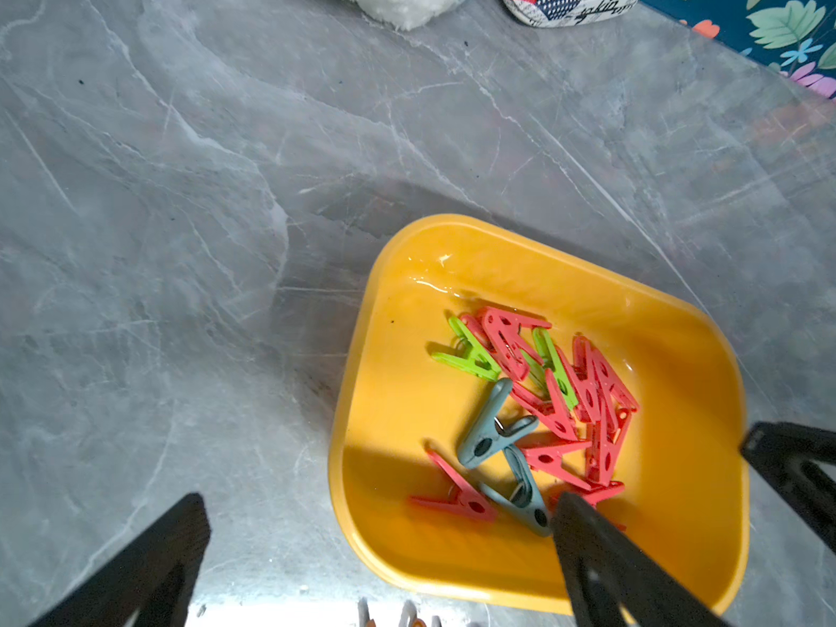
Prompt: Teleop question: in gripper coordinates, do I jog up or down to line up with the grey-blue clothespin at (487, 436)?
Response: Move the gripper down.

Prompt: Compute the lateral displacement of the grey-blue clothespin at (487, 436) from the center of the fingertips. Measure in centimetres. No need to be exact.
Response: Should be 6 cm right.

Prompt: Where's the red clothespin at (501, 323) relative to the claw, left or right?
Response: Right, that's it.

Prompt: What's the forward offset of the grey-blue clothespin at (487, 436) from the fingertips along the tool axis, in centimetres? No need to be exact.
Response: Around 10 cm forward.

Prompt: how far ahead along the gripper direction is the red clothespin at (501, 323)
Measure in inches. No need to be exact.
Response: 6 in ahead.

